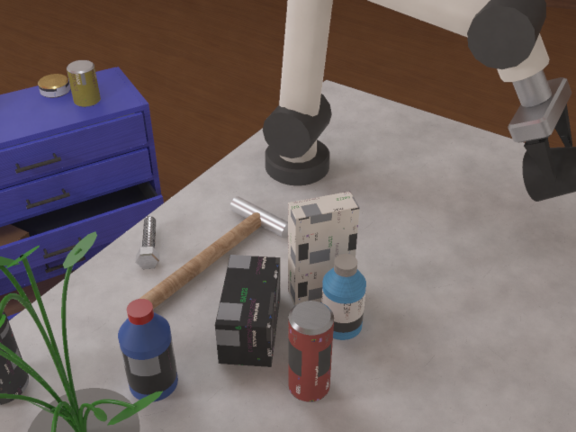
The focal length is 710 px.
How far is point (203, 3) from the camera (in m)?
4.064
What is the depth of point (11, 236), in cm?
202.9
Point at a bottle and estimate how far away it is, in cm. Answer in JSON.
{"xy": [148, 351], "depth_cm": 82.5}
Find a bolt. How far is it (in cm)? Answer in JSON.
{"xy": [148, 248], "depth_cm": 106.0}
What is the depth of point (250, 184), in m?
1.237
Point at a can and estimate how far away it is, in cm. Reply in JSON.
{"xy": [310, 350], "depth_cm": 81.7}
